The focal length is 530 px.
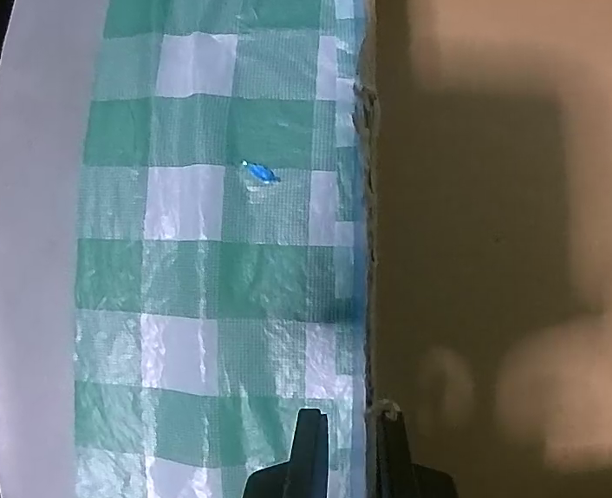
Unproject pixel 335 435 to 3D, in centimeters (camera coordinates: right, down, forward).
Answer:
(1.1, 7.3, 19.9)

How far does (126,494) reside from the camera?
0.201 m

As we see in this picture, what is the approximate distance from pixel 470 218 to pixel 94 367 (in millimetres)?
165

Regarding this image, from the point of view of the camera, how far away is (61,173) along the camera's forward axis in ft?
0.697

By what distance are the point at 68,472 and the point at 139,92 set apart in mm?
168

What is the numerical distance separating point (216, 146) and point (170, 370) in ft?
0.299

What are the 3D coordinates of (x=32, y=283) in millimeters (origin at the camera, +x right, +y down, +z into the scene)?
(-120, 13, 210)

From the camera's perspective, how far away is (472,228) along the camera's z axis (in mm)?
202

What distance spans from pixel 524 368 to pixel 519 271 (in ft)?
0.130

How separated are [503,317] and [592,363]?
0.154ft

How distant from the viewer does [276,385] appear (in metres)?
0.201

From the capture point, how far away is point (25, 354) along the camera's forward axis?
20.8cm

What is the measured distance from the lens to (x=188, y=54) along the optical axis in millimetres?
213

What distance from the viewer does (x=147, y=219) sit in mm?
209

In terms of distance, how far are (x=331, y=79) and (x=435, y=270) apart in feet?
0.288

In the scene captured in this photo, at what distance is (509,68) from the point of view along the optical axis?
207mm

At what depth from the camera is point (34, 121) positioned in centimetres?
21.5

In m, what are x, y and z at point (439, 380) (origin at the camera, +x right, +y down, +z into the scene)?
(0.052, 0.051, 0.199)
